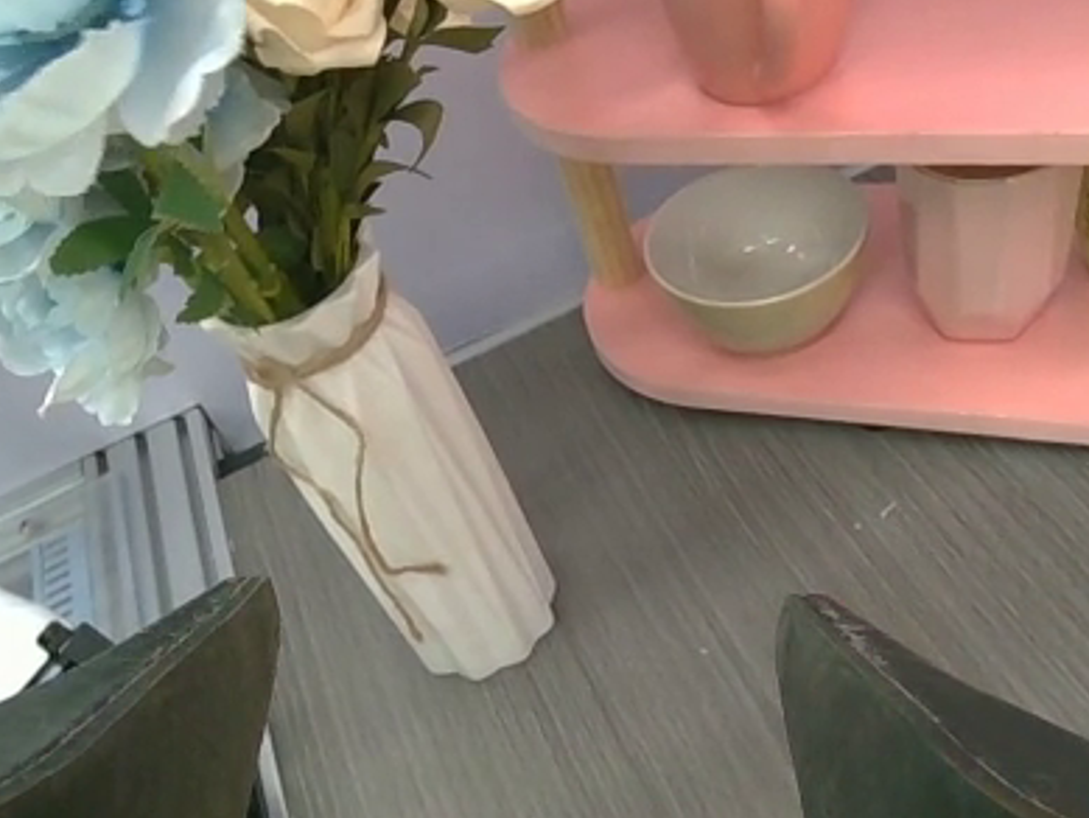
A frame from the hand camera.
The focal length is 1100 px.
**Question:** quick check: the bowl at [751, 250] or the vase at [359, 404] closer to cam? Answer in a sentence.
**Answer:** Weighing the bowl at [751, 250] against the vase at [359, 404] for camera distance, the nearer is the vase.

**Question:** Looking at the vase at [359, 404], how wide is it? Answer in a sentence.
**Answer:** Edge to edge, the vase at [359, 404] spans 7.5 cm.

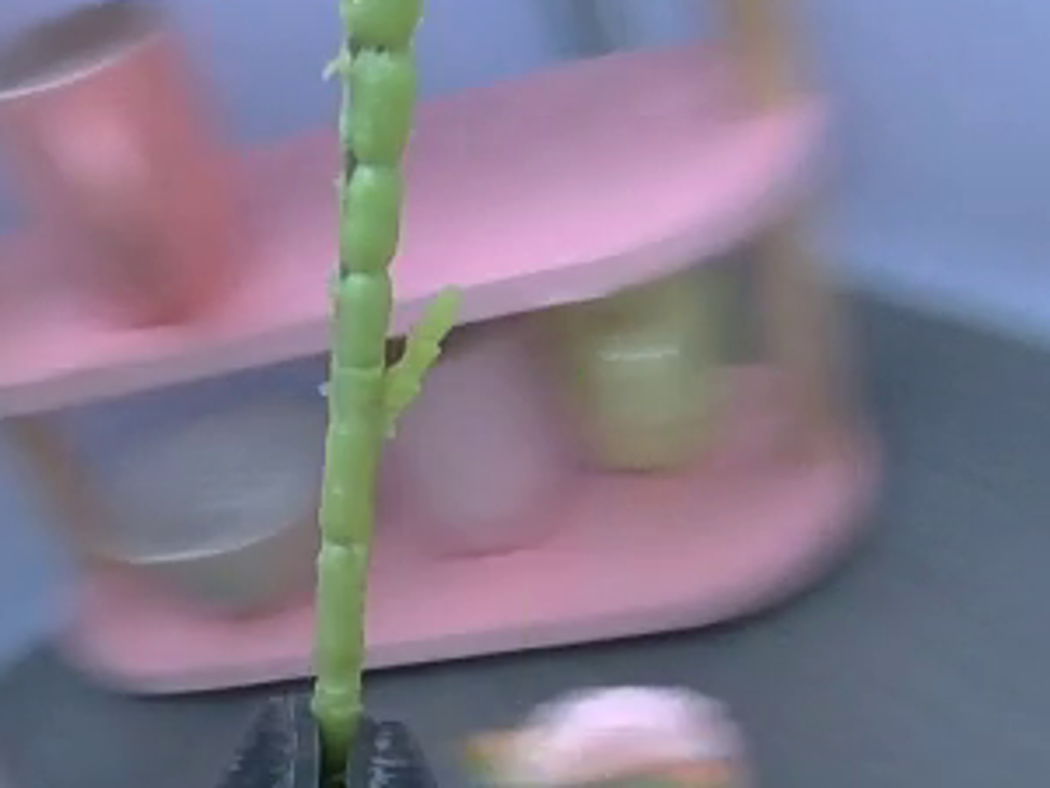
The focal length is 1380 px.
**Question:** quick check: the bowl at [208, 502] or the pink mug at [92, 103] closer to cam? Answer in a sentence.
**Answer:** Weighing the bowl at [208, 502] against the pink mug at [92, 103] for camera distance, the nearer is the pink mug.

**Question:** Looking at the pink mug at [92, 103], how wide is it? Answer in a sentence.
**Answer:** Edge to edge, the pink mug at [92, 103] spans 7.1 cm.

